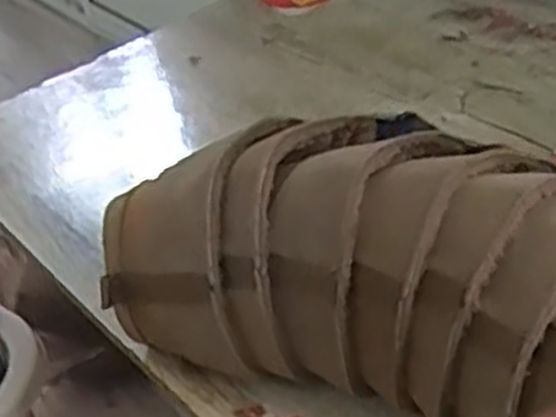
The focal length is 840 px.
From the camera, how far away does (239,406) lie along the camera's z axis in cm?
55.0

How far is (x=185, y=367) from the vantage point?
574mm

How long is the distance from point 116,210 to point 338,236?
191mm

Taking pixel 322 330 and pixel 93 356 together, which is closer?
pixel 322 330

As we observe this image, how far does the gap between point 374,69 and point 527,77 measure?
0.505 feet

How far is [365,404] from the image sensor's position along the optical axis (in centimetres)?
53.2

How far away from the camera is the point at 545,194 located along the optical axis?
17.55 inches

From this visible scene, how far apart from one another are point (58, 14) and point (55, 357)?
1788mm

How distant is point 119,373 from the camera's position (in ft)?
4.222

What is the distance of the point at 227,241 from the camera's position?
51.8 cm

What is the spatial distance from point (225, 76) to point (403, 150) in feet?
1.395

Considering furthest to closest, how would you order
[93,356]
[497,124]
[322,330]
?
1. [93,356]
2. [497,124]
3. [322,330]

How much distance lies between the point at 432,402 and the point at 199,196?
18.7cm

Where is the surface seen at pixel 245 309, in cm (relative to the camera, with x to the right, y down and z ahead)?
(-1.9, 6.0, 50.4)

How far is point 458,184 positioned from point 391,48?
43.6cm

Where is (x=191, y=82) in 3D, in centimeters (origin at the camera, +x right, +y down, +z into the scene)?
(-9.0, -13.3, 90.5)

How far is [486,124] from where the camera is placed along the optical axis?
0.766 m

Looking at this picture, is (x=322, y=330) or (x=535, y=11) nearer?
(x=322, y=330)

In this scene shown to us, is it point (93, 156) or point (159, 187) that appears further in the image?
point (93, 156)

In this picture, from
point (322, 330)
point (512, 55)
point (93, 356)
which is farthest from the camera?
point (93, 356)

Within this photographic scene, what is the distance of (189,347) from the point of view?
55.0 centimetres

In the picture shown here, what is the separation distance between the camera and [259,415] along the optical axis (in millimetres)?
539

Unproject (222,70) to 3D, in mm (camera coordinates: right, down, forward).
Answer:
(-58, -146, 905)
